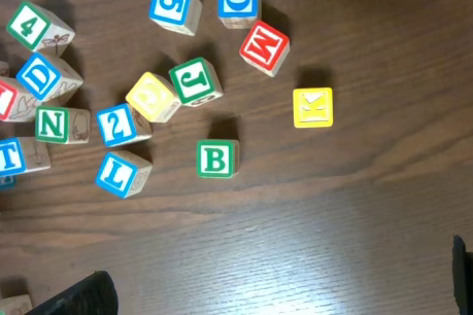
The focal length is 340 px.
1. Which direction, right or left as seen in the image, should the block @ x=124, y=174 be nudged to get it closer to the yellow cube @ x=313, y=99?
right
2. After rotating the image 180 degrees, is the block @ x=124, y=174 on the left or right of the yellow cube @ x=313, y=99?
right
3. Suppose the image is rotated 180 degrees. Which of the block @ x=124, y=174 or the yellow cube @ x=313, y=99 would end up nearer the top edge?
the block
